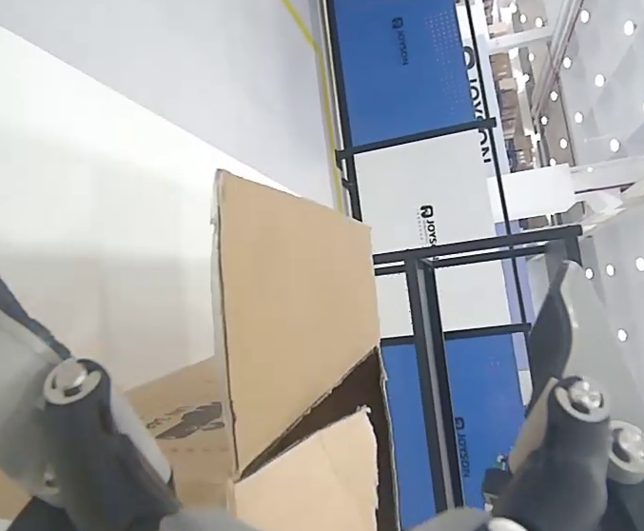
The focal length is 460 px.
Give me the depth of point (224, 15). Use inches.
Around 78.5 inches.
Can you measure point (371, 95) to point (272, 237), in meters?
Best guess: 3.412 meters.
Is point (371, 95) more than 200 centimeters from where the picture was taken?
Yes
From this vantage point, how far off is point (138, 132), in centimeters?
Approximately 39.2 centimeters.
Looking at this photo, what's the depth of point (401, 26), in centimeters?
Its depth is about 330.5 centimeters.
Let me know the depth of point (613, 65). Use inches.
Somewhere near 208.8 inches.
